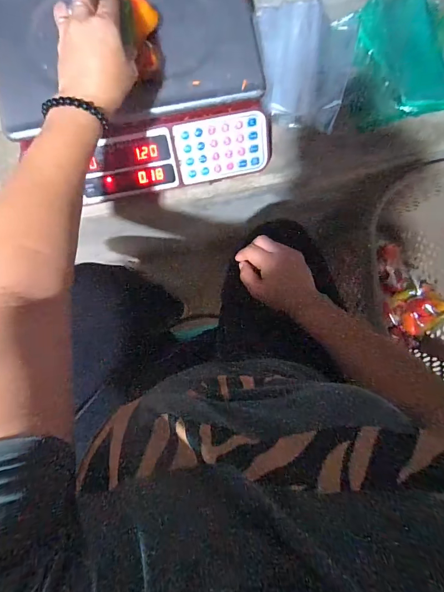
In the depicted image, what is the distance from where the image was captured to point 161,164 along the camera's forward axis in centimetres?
47.5

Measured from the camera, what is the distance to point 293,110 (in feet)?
1.720

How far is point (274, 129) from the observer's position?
20.97 inches

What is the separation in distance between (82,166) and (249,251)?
0.776 feet

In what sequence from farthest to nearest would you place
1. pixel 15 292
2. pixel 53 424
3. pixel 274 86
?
1. pixel 274 86
2. pixel 15 292
3. pixel 53 424

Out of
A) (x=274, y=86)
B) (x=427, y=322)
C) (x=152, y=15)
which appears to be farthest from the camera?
(x=427, y=322)

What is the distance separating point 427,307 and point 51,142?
0.856 meters

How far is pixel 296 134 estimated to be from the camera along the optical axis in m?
0.531

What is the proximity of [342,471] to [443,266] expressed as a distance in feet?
2.641

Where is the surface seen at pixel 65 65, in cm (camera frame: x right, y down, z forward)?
(-15.0, -22.2, 30.8)

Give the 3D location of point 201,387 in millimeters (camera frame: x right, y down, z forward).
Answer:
(-21, 88, 331)

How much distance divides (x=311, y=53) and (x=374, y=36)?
100 mm

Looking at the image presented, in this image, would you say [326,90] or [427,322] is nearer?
[326,90]

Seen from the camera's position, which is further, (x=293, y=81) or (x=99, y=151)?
(x=293, y=81)

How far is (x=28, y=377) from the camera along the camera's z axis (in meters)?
0.205

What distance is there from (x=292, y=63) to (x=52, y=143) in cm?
43.8

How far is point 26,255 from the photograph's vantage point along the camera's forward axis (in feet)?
0.810

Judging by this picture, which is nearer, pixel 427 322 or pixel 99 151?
pixel 99 151

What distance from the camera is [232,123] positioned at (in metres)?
0.451

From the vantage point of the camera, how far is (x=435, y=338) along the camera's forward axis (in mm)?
868

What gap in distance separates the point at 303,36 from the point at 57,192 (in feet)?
1.642

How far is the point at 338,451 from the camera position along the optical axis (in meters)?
0.219

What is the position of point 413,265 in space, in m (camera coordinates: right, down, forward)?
(0.523, -0.085, 0.925)
